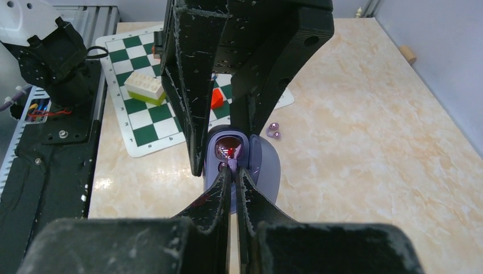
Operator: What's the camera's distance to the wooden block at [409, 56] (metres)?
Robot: about 0.625 m
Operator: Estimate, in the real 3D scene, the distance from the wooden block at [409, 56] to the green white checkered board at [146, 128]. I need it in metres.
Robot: about 0.659 m
